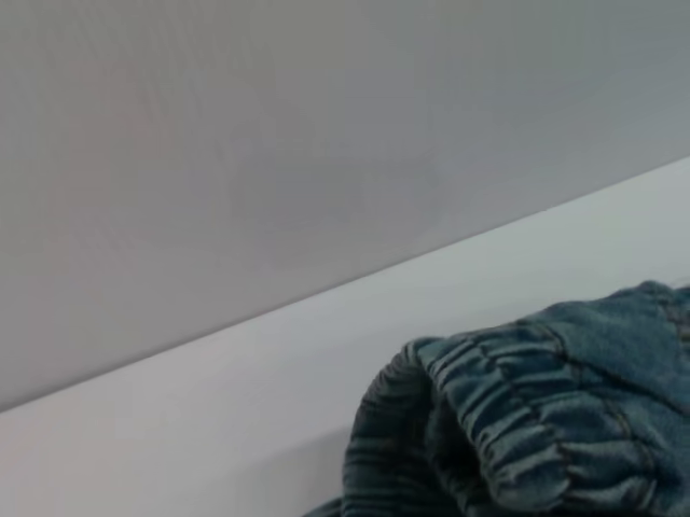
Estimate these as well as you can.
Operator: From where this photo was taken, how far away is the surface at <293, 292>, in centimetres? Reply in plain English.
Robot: The distance from the camera to the surface at <293, 292> is 33.8 centimetres.
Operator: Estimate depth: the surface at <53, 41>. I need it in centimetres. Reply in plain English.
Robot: The surface at <53, 41> appears at a camera distance of 22.1 centimetres.
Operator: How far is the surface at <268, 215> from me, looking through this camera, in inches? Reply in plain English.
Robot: The surface at <268, 215> lies at roughly 11.8 inches from the camera.
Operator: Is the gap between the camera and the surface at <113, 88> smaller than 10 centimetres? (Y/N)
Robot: N
